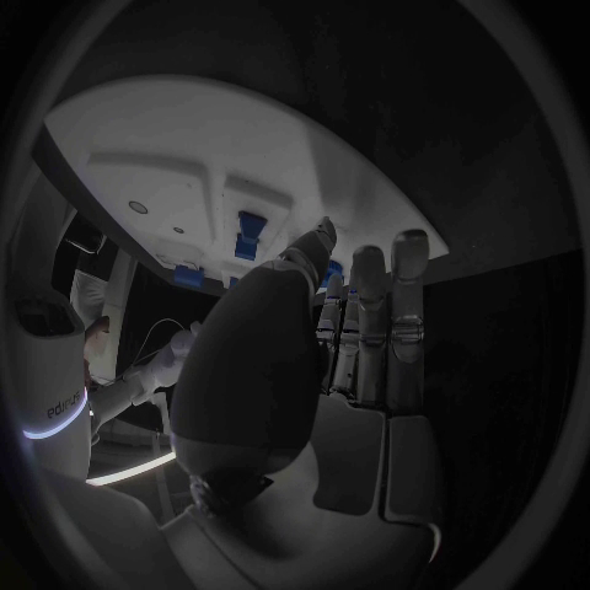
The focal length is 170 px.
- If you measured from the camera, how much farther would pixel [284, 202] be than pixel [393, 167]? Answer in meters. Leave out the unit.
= 0.030
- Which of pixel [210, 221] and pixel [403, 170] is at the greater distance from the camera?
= pixel [210, 221]
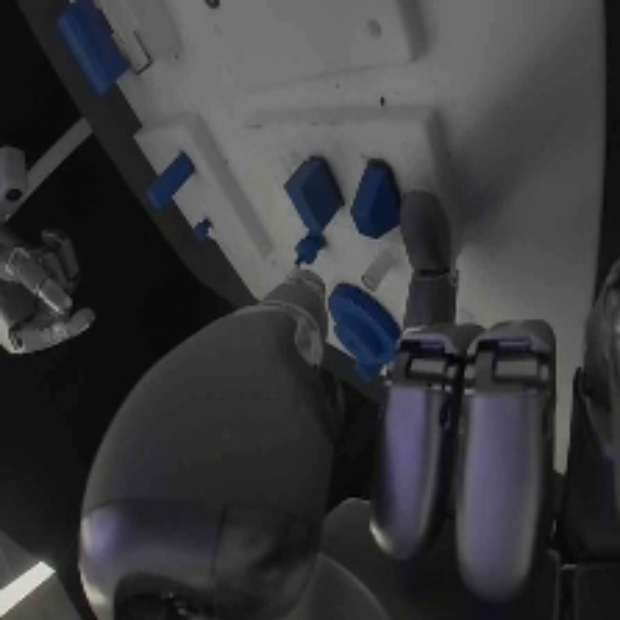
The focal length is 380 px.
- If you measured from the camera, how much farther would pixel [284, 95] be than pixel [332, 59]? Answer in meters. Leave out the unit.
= 0.045
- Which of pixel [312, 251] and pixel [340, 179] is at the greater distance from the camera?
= pixel [312, 251]
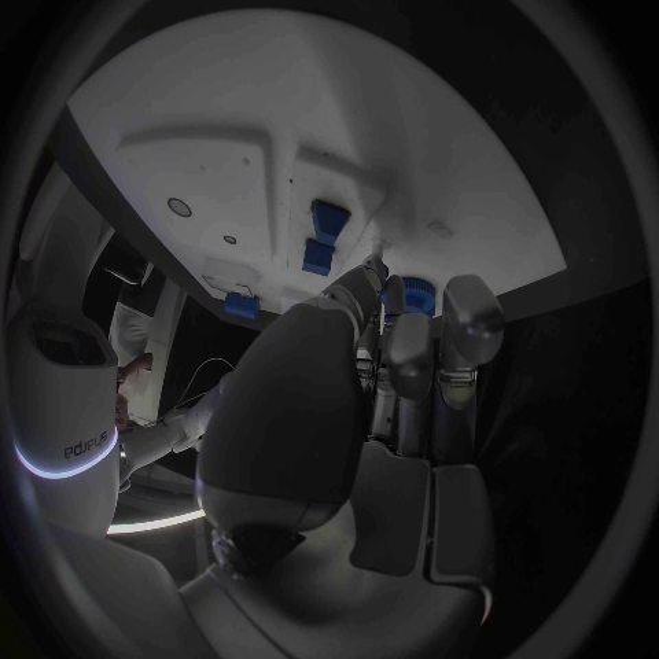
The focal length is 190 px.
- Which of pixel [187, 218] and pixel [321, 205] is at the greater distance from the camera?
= pixel [187, 218]
